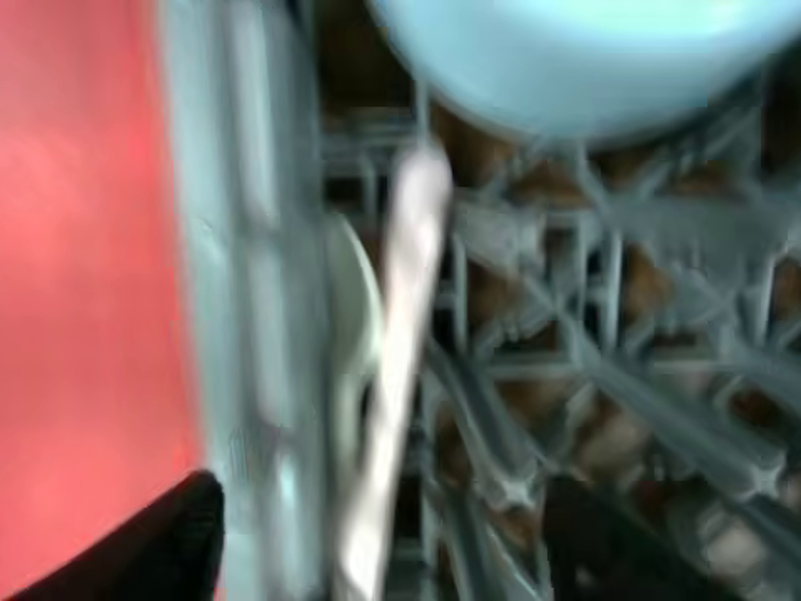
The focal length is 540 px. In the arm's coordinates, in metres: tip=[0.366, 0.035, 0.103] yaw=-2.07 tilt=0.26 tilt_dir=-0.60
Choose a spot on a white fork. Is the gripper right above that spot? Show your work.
White fork: at (401, 266)
Where the gripper would land: (376, 372)
Error right in the picture ≈ 0.007 m
Error up in the picture ≈ 0.032 m
Picture right, in the arm's axes = (cos(yaw), sin(yaw)) = (cos(-2.07), sin(-2.07)) = (-0.479, -0.878)
Picture up, in the arm's axes = (-sin(yaw), cos(yaw)) = (0.878, -0.479)
Move = error right · picture right + error up · picture up = 0.007 · (-0.479, -0.878) + 0.032 · (0.878, -0.479) = (0.025, -0.021) m
New position = tip + move = (0.366, 0.035) + (0.025, -0.021) = (0.391, 0.014) m
Length of the move = √(0.025² + (-0.021)²) = 0.033 m
Lined up (within 0.02 m)? 0.033 ≥ 0.02, so no
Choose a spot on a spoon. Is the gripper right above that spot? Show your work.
Spoon: at (351, 309)
Where the gripper would land: (376, 372)
Error right in the picture ≈ -0.008 m
Error up in the picture ≈ 0.019 m
Picture right, in the arm's axes = (cos(yaw), sin(yaw)) = (cos(-2.07), sin(-2.07)) = (-0.479, -0.878)
Picture up, in the arm's axes = (-sin(yaw), cos(yaw)) = (0.878, -0.479)
Move = error right · picture right + error up · picture up = -0.008 · (-0.479, -0.878) + 0.019 · (0.878, -0.479) = (0.021, -0.002) m
New position = tip + move = (0.366, 0.035) + (0.021, -0.002) = (0.387, 0.033) m
Length of the move = √(0.021² + (-0.002)²) = 0.021 m
Lined up (within 0.02 m)? 0.021 ≥ 0.02, so no
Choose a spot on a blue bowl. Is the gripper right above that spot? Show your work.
Blue bowl: at (586, 49)
Where the gripper would land: (376, 372)
Error right in the picture ≈ 0.039 m
Error up in the picture ≈ 0.081 m
Picture right, in the arm's axes = (cos(yaw), sin(yaw)) = (cos(-2.07), sin(-2.07)) = (-0.479, -0.878)
Picture up, in the arm's axes = (-sin(yaw), cos(yaw)) = (0.878, -0.479)
Move = error right · picture right + error up · picture up = 0.039 · (-0.479, -0.878) + 0.081 · (0.878, -0.479) = (0.052, -0.073) m
New position = tip + move = (0.366, 0.035) + (0.052, -0.073) = (0.418, -0.038) m
Length of the move = √(0.052² + (-0.073)²) = 0.090 m
Lined up (within 0.02 m)? 0.090 ≥ 0.02, so no
